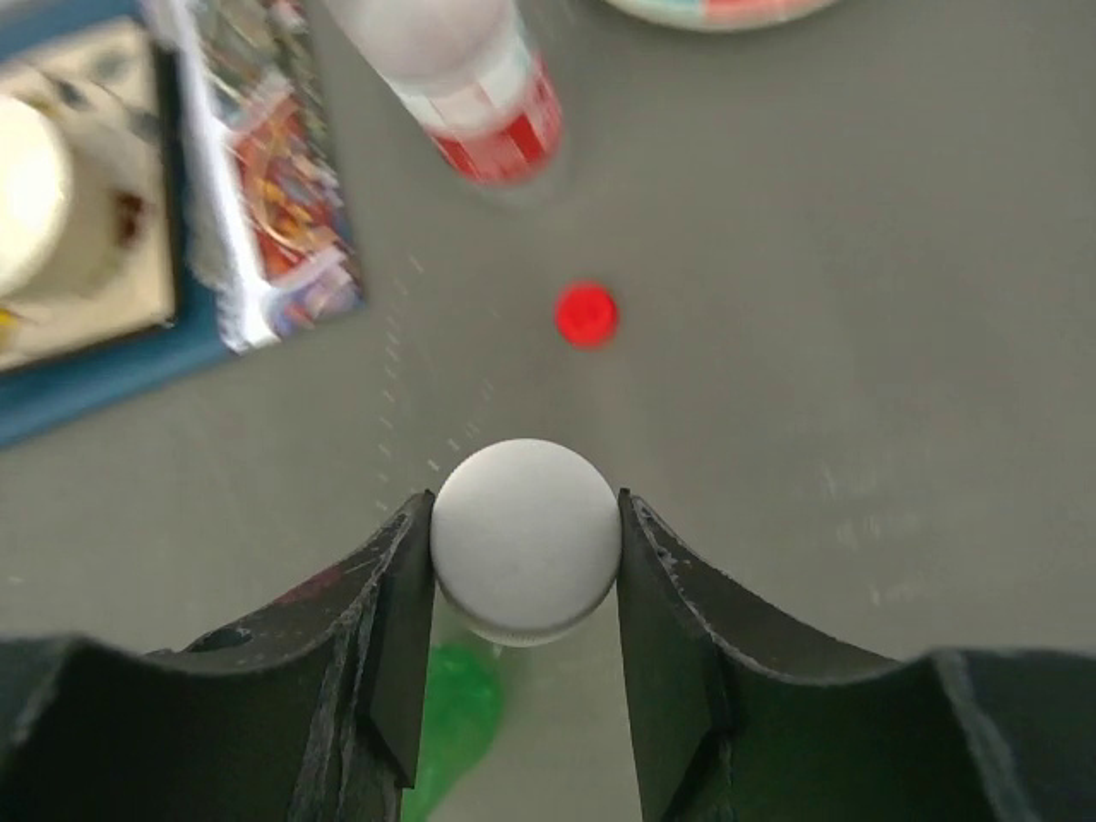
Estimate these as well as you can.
1. Compared with the green bottle, is the white cap @ (526, 518) farther from the camera or closer to it?
[a] closer [b] farther
a
2. The white cap @ (526, 518) doesn't move, so does the red cap @ (588, 317) have to travel farther from the camera or closer to the camera to get to it?
[a] closer [b] farther
a
3. Looking at this image, is the red cap @ (588, 317) too wide for a gripper whose fingers open to 0.6 inches?
[a] Yes [b] No
a
4. Ignoring horizontal offset, is the red cap @ (588, 317) down or up from the white cap @ (526, 518) in the frame?
[a] down [b] up
b
5. In the camera image, is the white cap @ (526, 518) up or down from the green bottle?
[a] down [b] up
b
